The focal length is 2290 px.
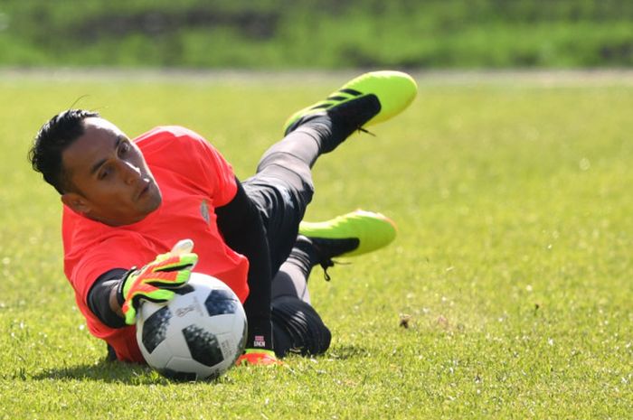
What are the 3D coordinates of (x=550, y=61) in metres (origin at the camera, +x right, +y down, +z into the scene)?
(7.76, -4.93, 76.00)

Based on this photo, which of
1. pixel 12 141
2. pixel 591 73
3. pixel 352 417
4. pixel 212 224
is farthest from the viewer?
pixel 591 73

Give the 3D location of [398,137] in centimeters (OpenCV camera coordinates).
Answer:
(156, -138, 4356)

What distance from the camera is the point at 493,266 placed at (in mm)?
21219

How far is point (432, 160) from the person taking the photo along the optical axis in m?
37.4

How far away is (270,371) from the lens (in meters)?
12.8

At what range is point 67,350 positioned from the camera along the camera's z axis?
49.7 feet

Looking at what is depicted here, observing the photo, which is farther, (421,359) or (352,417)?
(421,359)

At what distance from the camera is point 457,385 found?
1243cm

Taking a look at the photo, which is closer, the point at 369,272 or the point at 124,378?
the point at 124,378

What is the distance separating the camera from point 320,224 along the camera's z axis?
59.8 ft

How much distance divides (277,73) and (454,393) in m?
64.0

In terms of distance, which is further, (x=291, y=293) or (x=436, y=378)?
(x=291, y=293)

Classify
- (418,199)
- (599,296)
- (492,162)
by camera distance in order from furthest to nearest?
(492,162)
(418,199)
(599,296)

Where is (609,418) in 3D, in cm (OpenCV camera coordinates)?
(144, 103, 1125)

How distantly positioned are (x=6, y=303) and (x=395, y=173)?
55.3 feet

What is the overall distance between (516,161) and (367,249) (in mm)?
18153

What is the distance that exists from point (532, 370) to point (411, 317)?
381 cm

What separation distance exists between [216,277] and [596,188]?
59.0ft

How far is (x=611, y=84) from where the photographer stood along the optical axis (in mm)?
63031

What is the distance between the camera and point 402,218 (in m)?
27.6

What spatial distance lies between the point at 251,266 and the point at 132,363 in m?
0.99

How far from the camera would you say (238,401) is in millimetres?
11352
